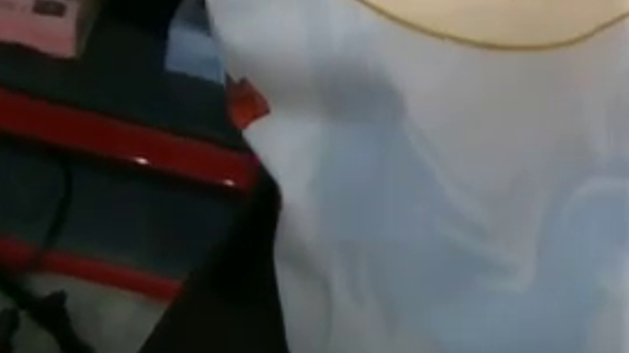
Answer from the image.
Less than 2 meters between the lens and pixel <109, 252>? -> Yes
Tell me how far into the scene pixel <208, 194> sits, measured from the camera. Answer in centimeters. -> 112.9 centimeters
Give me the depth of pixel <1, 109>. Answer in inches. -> 30.9 inches
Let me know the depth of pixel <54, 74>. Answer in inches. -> 30.4 inches
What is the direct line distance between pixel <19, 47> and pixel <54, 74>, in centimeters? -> 4.4 centimeters
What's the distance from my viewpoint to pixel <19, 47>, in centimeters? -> 77.9 centimeters
